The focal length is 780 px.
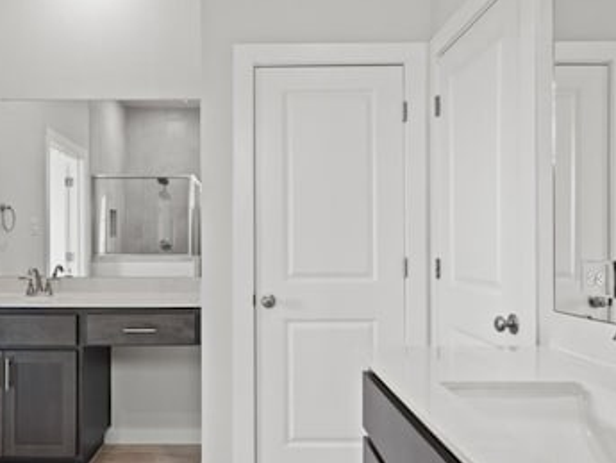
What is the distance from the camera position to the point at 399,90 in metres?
3.58

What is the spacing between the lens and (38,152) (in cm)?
425

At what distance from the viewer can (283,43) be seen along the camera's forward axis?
11.6ft

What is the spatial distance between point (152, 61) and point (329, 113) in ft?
4.23

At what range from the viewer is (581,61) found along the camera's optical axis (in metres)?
2.00

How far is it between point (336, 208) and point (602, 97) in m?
1.78

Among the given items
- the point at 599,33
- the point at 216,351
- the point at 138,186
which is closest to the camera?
the point at 599,33

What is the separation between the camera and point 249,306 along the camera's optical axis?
3497mm

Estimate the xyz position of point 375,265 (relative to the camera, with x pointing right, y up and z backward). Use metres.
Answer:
(0.31, -0.16, -3.57)

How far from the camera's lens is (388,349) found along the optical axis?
2.07 metres

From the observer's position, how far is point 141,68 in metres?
4.31

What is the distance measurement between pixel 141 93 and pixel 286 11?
113 cm

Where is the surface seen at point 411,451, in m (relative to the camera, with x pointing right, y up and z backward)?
(0.18, -0.39, -1.37)

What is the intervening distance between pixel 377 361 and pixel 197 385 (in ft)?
8.73

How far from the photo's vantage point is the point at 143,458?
4000 mm

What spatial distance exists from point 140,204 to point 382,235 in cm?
144

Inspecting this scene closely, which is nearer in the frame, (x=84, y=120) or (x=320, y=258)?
(x=320, y=258)

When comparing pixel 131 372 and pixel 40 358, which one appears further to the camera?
pixel 131 372

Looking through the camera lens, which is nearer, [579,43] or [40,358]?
[579,43]

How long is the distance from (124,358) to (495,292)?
7.84 feet

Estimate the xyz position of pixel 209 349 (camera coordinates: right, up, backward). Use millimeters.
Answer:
(-450, -539, -3499)

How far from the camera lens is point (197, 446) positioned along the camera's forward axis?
428 centimetres

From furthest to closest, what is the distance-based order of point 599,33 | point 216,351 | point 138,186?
point 138,186 → point 216,351 → point 599,33
